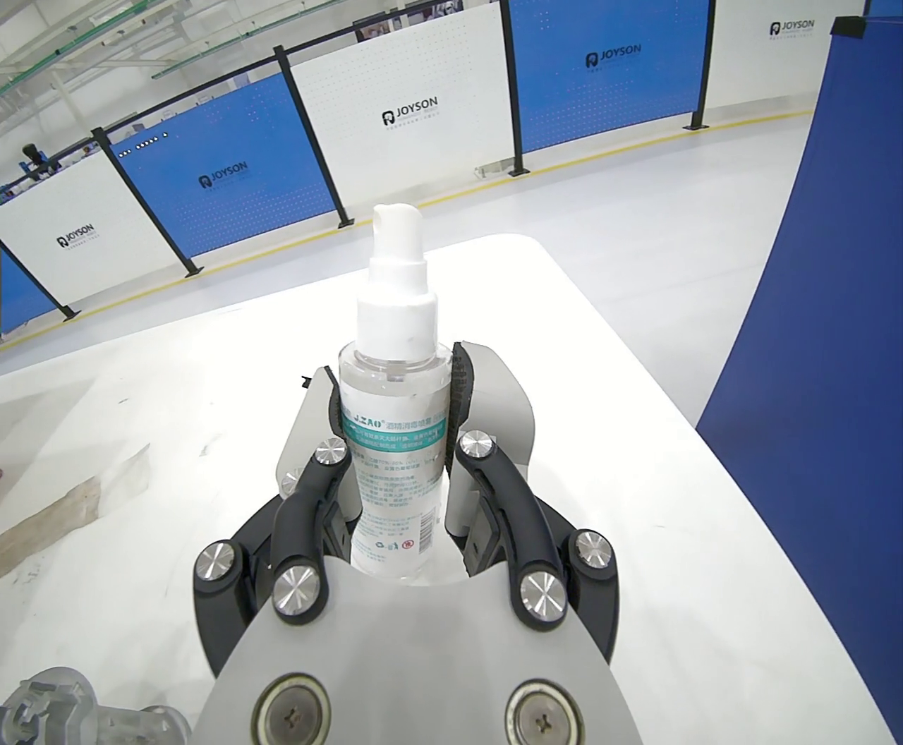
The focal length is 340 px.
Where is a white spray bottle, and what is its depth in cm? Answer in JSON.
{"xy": [396, 371], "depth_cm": 9.9}
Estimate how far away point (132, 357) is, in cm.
38.6
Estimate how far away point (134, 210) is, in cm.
260.1
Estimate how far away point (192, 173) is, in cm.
248.6
